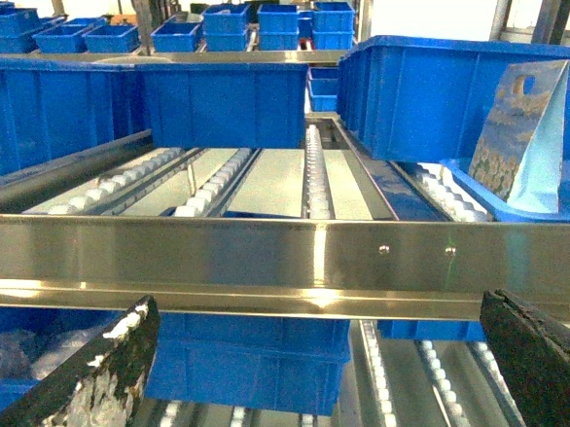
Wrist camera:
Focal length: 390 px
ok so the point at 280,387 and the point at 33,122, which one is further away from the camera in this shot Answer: point at 280,387
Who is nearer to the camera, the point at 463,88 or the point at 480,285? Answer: point at 480,285
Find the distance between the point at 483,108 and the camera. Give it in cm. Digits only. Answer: 55.7
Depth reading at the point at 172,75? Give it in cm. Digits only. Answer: 78.5
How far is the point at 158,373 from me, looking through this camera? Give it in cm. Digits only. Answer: 80.0
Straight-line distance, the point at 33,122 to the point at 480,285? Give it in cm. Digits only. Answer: 61.1
